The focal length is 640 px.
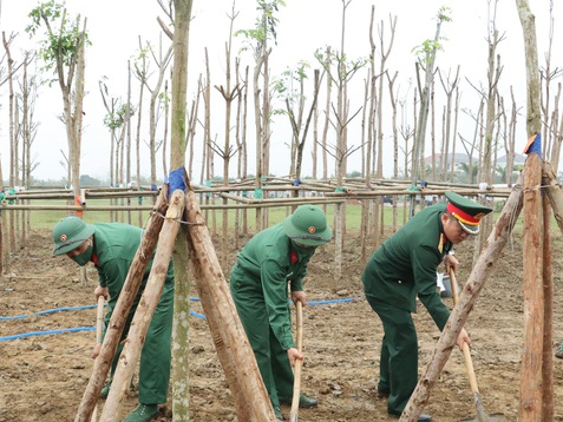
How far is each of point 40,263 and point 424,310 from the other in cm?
624

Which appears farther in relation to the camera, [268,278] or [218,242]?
[218,242]

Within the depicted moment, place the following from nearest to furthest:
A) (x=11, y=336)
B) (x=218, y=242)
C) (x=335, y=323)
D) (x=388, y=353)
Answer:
(x=388, y=353) → (x=11, y=336) → (x=335, y=323) → (x=218, y=242)

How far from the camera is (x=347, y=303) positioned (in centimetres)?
829

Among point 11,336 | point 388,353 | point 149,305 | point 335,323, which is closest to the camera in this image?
point 149,305

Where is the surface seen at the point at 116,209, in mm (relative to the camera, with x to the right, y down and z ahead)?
(-1939, -18, 7501)

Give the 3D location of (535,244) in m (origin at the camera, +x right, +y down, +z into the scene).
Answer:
(1.19, 0.16, 3.02)

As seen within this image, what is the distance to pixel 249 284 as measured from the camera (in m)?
4.36

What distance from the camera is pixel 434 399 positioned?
477cm

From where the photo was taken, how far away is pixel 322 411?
456 centimetres

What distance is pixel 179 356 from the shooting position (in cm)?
294

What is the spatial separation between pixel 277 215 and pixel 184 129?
20.6 meters

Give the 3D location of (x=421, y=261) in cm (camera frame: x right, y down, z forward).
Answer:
(90, 33, 414)

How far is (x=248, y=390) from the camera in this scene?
8.69 feet

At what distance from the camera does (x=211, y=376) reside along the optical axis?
521 cm

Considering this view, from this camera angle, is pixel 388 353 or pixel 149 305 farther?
pixel 388 353

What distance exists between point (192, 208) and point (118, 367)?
74 cm

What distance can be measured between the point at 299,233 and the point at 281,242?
15 centimetres

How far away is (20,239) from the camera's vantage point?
1236 cm

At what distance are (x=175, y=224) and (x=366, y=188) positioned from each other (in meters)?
7.58

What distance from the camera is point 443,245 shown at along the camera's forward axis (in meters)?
4.24

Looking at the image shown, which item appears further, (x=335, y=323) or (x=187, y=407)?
(x=335, y=323)

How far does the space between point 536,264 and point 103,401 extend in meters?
2.98
